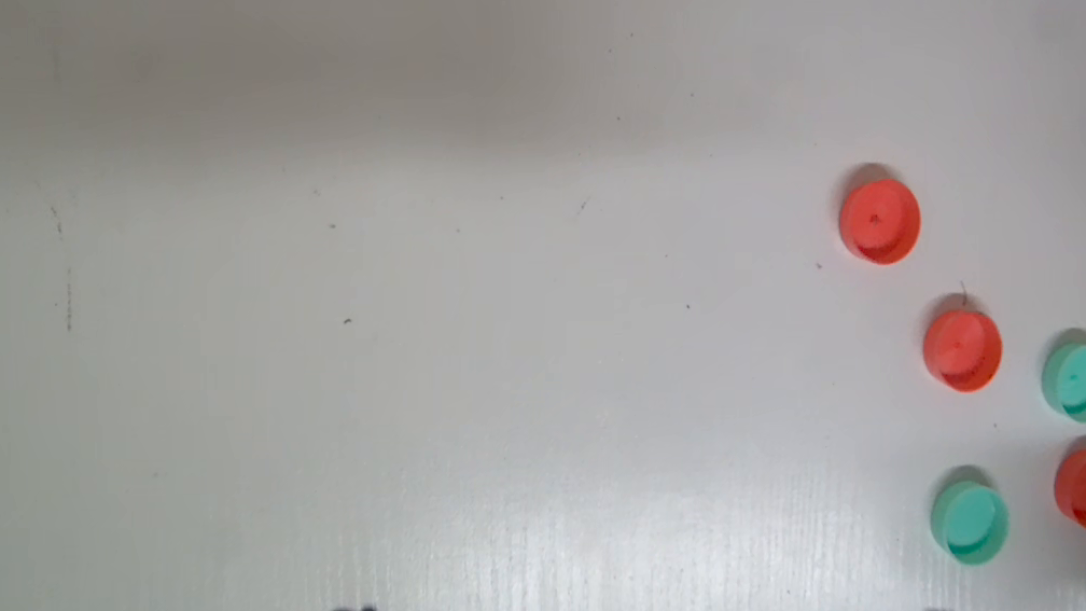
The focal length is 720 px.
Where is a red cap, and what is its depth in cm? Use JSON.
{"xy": [881, 213], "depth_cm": 24.3}
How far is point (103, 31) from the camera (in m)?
0.191
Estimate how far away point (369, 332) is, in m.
0.210
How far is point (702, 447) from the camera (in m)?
0.236
